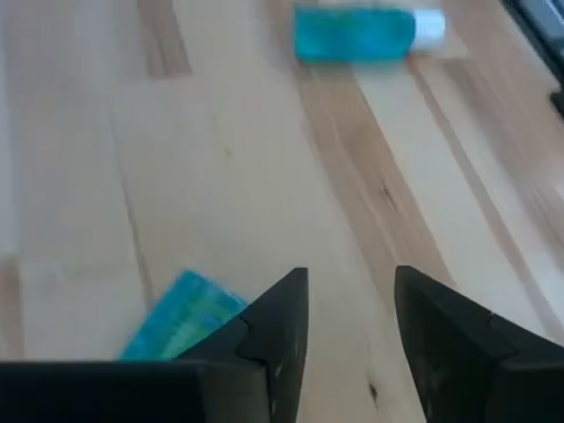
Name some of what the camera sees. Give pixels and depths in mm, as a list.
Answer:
- small teal packet (181,316): 150 mm

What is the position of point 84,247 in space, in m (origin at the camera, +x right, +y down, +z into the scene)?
(-0.082, 0.015, 0.167)

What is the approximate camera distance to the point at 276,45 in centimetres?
22.5

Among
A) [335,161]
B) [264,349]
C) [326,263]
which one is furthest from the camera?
[335,161]

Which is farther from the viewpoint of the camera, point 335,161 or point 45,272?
point 335,161

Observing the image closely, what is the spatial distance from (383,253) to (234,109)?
0.106 m

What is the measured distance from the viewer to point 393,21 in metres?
0.213

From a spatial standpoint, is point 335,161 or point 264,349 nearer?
point 264,349

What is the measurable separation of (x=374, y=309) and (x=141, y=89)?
0.520 feet

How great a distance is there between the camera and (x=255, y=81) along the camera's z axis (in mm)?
212

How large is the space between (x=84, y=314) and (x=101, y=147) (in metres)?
0.077

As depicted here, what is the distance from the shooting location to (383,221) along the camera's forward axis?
18.4 cm

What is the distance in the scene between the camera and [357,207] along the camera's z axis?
0.609 feet

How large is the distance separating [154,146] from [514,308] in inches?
7.46

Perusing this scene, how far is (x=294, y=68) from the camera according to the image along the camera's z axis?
219 mm

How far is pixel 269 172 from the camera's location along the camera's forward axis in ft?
0.622

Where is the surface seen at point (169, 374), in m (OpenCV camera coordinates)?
(-0.010, 0.015, 0.036)

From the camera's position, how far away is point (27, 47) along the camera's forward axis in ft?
0.679
